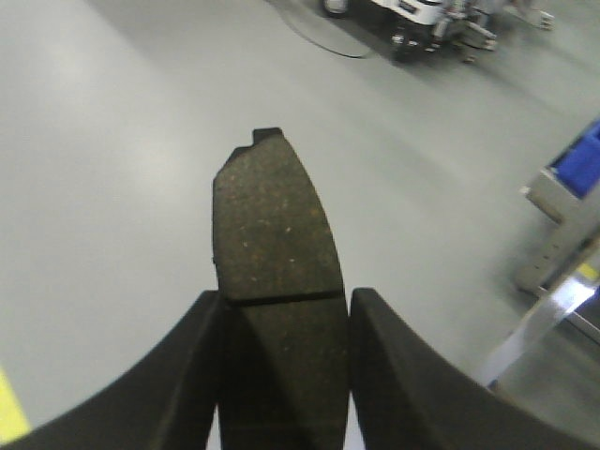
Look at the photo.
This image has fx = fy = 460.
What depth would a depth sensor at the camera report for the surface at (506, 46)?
~2.69m
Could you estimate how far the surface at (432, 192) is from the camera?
~1.73m
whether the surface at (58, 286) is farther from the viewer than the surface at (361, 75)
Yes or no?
no
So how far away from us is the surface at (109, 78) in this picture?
~1.88m
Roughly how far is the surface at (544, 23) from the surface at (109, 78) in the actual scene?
~2.65m
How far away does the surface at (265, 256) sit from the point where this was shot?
~0.12m
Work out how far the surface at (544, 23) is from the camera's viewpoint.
~2.93m
